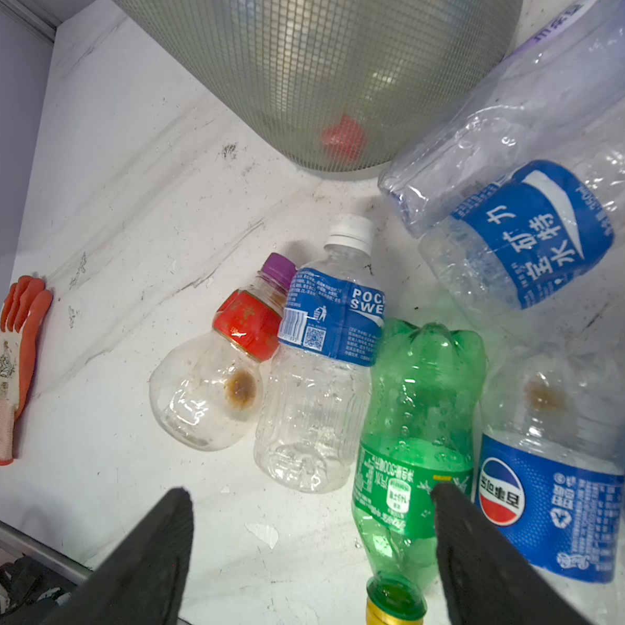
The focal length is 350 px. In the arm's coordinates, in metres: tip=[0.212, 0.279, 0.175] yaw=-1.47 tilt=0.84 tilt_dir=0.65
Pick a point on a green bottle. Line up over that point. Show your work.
Green bottle: at (416, 443)
Where the gripper would land: (403, 446)
Error right in the picture ~ 0.006 m
Error up in the picture ~ 0.001 m
Picture right, in the arm's axes = (cos(yaw), sin(yaw)) = (cos(-1.47), sin(-1.47)) = (0.101, -0.995)
Picture up, in the arm's axes = (-sin(yaw), cos(yaw)) = (0.995, 0.101)
Move = error right * picture right + error up * picture up = 0.006 * (0.101, -0.995) + 0.001 * (0.995, 0.101) = (0.002, -0.006) m
New position = tip + move = (0.212, 0.279) + (0.002, -0.006) = (0.214, 0.273) m
Distance to move = sqrt(0.002**2 + (-0.006)**2) = 0.006 m
Lined up before the move (within 0.02 m)? 0.006 < 0.02, so yes
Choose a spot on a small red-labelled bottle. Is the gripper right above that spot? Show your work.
Small red-labelled bottle: at (204, 380)
Where the gripper would land: (403, 446)
Error right in the picture ~ -0.123 m
Error up in the picture ~ 0.033 m
Picture right, in the arm's axes = (cos(yaw), sin(yaw)) = (cos(-1.47), sin(-1.47)) = (0.101, -0.995)
Picture up, in the arm's axes = (-sin(yaw), cos(yaw)) = (0.995, 0.101)
Move = error right * picture right + error up * picture up = -0.123 * (0.101, -0.995) + 0.033 * (0.995, 0.101) = (0.020, 0.126) m
New position = tip + move = (0.212, 0.279) + (0.020, 0.126) = (0.232, 0.405) m
Distance to move = sqrt(0.020**2 + 0.126**2) = 0.128 m
Lined up (within 0.02 m)? 0.128 >= 0.02, so no
